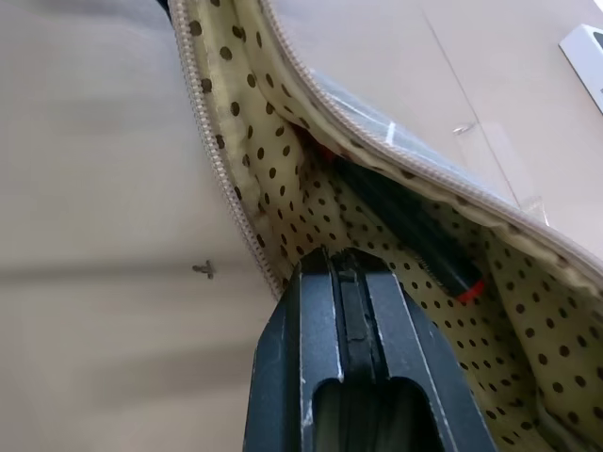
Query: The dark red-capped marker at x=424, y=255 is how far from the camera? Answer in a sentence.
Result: The dark red-capped marker at x=424, y=255 lies at roughly 0.130 metres from the camera.
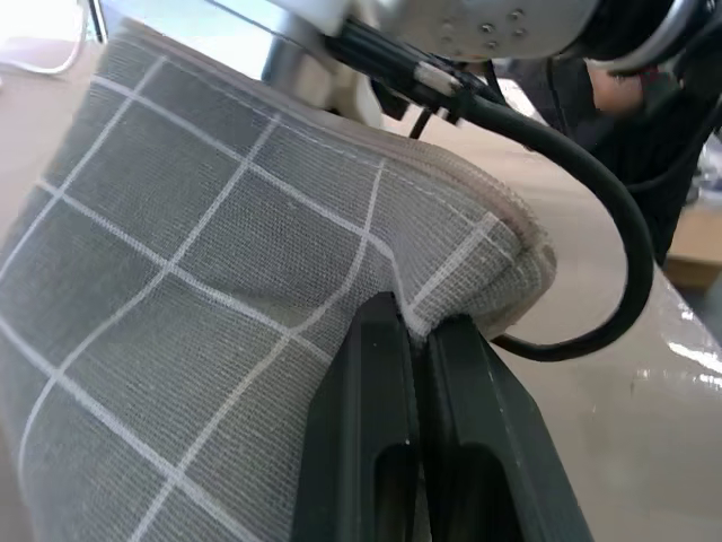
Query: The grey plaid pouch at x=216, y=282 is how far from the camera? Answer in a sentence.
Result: The grey plaid pouch at x=216, y=282 lies at roughly 0.100 metres from the camera.
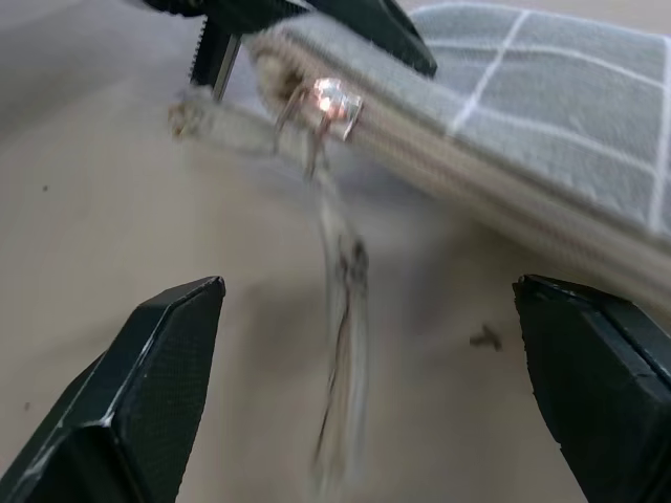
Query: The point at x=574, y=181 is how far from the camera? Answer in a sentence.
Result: The point at x=574, y=181 lies at roughly 0.084 metres from the camera.
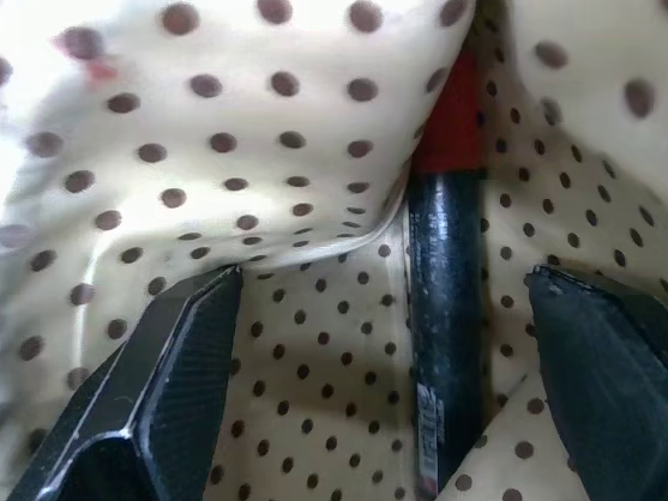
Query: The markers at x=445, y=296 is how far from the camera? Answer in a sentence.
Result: The markers at x=445, y=296 lies at roughly 0.111 metres from the camera.
